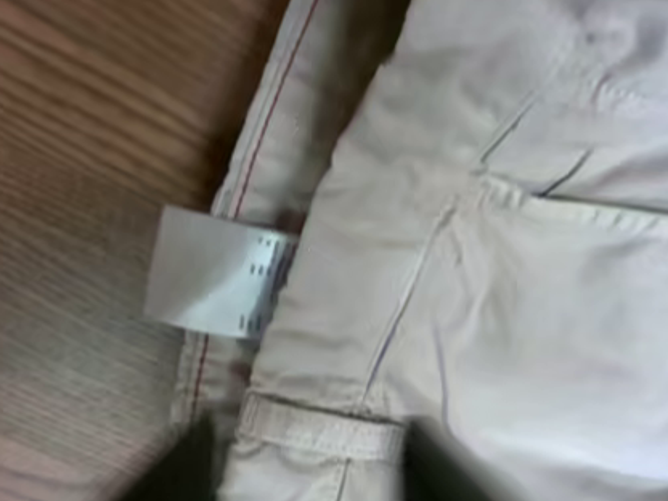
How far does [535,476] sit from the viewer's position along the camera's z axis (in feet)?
0.838

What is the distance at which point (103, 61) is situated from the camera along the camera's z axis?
0.187 m

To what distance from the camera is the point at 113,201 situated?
200mm

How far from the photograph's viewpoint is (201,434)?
0.282 ft

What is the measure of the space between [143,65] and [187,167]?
40mm

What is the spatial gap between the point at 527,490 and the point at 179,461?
23.7 centimetres

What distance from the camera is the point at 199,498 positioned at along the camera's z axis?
0.289 ft

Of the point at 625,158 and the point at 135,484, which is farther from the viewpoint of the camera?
the point at 625,158

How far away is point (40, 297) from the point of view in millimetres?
206

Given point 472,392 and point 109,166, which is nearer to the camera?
point 109,166

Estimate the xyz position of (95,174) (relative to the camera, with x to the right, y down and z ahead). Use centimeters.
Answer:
(-9.2, -2.9, 19.7)

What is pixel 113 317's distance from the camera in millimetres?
213

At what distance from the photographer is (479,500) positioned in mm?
63

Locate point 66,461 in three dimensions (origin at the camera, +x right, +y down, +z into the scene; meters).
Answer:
(-0.120, 0.095, 0.227)

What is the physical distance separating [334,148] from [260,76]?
0.128ft

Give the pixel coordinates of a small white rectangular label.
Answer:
(219, 273)

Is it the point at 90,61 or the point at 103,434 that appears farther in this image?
the point at 103,434

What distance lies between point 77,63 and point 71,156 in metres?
0.034
